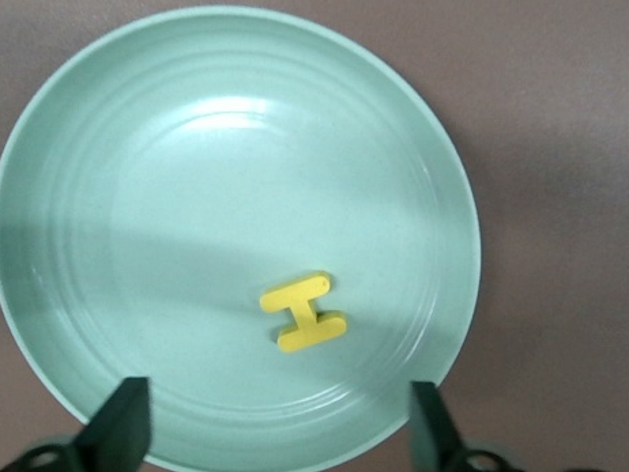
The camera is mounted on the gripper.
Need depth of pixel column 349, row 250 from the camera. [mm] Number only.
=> 232
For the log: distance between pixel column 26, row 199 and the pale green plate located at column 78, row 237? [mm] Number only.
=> 27
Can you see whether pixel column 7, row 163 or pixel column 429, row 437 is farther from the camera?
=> pixel column 7, row 163
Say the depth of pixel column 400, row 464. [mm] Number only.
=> 265
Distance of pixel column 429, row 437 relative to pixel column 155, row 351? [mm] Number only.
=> 157
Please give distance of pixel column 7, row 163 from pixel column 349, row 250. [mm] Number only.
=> 144
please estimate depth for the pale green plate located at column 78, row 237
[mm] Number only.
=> 235
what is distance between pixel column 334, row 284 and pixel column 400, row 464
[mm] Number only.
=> 102
